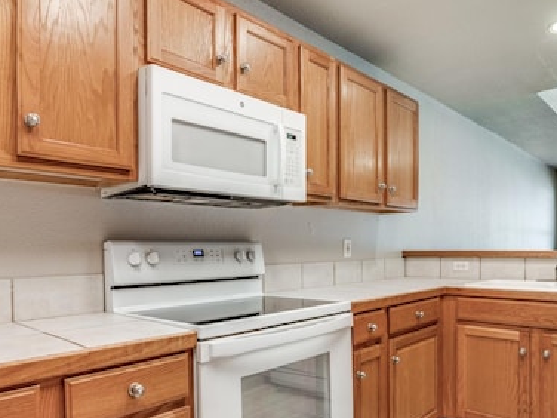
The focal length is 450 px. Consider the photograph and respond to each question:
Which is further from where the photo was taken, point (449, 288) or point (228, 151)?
point (449, 288)

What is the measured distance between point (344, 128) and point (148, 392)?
1.59 metres

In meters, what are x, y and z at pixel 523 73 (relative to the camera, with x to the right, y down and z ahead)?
(1.77, -0.97, 3.13)

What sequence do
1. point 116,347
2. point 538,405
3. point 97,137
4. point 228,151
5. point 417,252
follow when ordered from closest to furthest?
point 116,347 → point 97,137 → point 228,151 → point 538,405 → point 417,252

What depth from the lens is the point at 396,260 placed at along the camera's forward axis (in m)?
3.21

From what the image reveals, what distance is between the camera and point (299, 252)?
249 cm

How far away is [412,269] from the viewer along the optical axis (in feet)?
10.6

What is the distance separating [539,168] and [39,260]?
6.89m

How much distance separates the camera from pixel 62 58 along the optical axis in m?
1.39

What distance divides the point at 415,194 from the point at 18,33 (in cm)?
220

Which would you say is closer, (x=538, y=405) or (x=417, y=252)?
(x=538, y=405)

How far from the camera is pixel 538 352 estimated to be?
2.10 metres

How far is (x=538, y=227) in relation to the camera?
6.44 m

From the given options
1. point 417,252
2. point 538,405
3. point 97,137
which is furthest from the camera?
point 417,252

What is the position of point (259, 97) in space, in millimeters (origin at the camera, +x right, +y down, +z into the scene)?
(-66, -454, 1908)

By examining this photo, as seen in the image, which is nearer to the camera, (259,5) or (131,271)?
(131,271)

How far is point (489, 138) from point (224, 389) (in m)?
4.41

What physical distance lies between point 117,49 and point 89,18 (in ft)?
0.35

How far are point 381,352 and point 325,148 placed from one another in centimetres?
101

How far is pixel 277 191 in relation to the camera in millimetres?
1853

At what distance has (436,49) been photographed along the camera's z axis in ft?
9.16

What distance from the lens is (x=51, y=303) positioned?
5.27 ft

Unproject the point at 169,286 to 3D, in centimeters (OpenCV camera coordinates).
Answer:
(-43, 32, 183)
